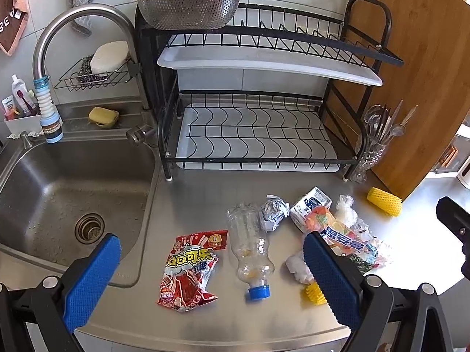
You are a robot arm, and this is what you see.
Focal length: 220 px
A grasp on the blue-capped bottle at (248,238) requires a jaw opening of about 52mm.
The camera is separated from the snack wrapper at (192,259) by 320mm.
